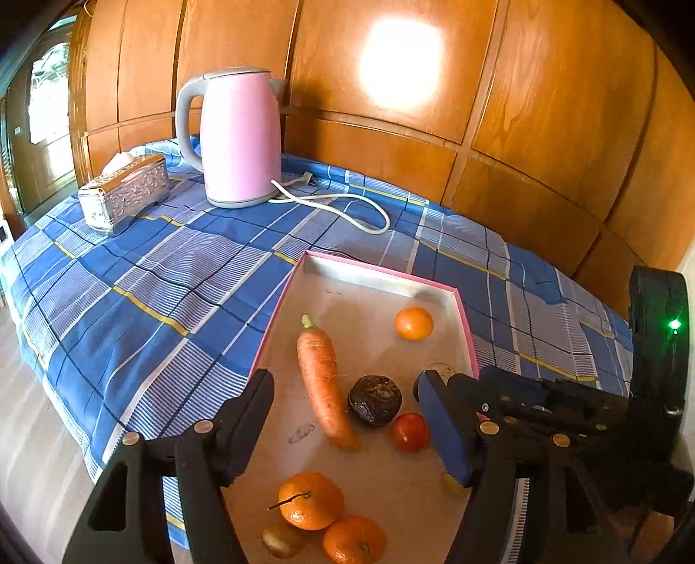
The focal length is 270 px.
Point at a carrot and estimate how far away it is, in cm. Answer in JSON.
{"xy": [315, 347], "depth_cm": 20.2}
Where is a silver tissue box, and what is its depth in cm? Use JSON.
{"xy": [129, 196], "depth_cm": 32.0}
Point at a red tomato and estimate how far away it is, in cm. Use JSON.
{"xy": [408, 429], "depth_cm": 17.5}
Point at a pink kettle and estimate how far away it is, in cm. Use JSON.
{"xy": [239, 120], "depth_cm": 30.8}
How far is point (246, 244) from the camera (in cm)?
33.2
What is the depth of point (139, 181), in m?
0.329
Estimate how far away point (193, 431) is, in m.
0.069
